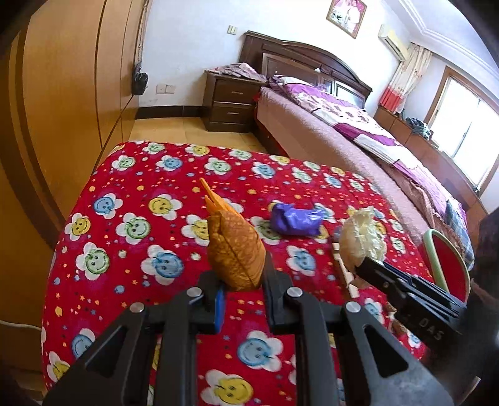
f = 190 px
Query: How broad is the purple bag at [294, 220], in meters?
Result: 0.032 meters or so.
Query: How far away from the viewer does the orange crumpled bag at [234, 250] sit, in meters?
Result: It's about 0.078 meters away.
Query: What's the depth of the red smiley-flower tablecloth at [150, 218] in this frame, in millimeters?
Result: The camera is 190 millimeters from the red smiley-flower tablecloth at [150, 218].
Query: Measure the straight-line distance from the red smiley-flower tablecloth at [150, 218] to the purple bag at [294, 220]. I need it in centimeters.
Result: About 16.0 centimeters apart.
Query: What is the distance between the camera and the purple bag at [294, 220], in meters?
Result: Roughly 0.209 meters.
